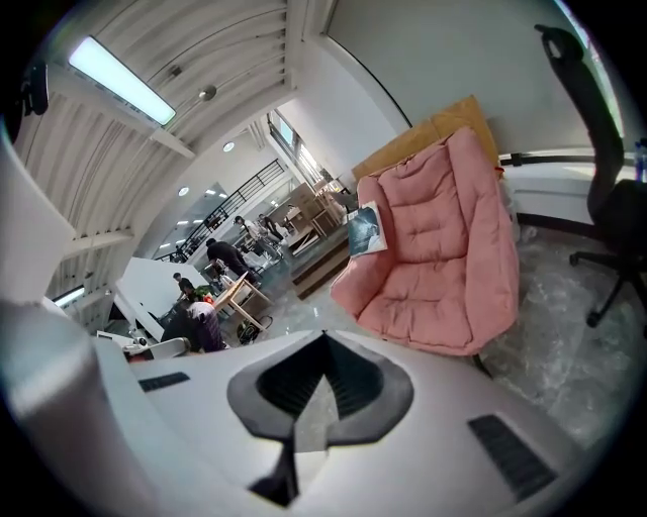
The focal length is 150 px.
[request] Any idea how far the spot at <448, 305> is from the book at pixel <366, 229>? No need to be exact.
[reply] Around 18 inches
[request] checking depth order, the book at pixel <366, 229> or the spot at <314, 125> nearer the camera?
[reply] The book at pixel <366, 229>
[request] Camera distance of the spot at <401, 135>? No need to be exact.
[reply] Around 44 inches
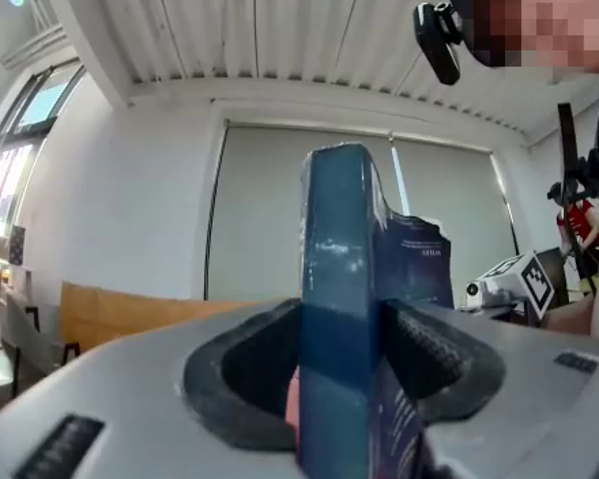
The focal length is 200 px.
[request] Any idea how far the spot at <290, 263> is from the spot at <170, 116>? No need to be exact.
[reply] Around 68 inches
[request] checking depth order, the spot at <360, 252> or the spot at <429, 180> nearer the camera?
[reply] The spot at <360, 252>
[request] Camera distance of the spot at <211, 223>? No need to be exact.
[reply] Around 64 inches
